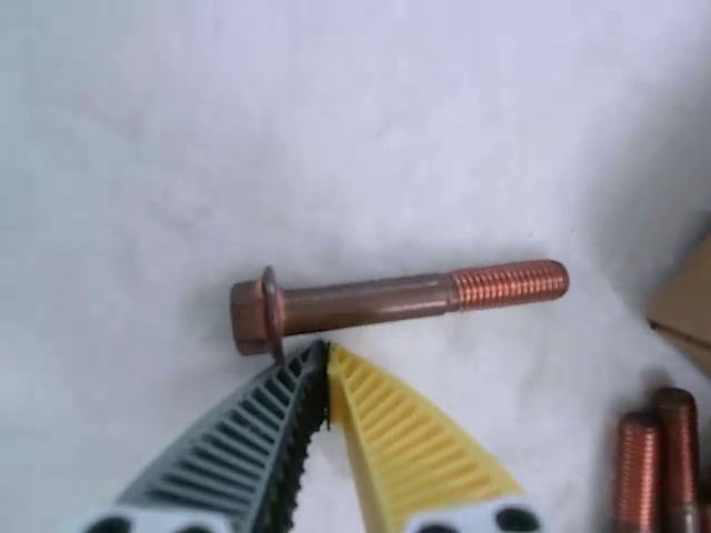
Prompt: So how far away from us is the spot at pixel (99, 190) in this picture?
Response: About 11.3 centimetres.

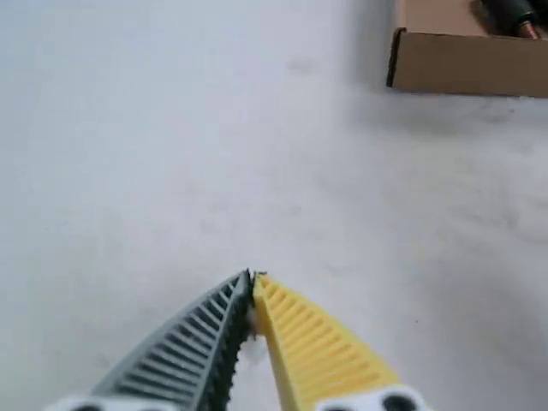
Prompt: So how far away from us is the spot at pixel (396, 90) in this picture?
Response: About 23.6 centimetres.

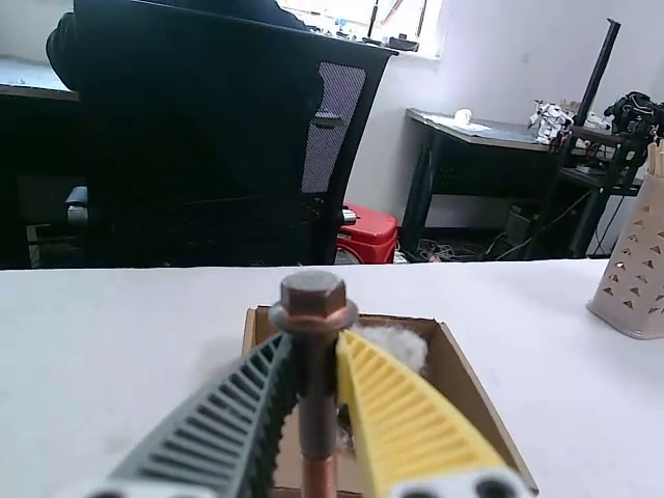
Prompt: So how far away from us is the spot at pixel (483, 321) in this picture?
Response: About 46.9 centimetres.

